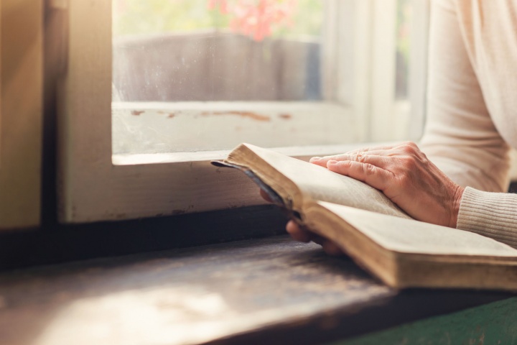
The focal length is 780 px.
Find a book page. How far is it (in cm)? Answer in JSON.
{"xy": [328, 184], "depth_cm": 75.6}
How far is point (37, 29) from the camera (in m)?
0.75
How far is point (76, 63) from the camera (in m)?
0.77
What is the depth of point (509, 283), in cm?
73.9
